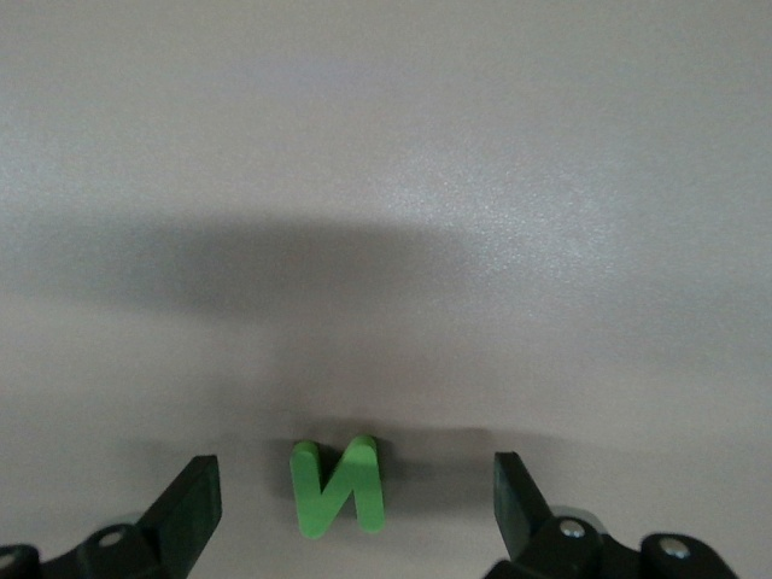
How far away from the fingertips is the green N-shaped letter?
0.007 meters.

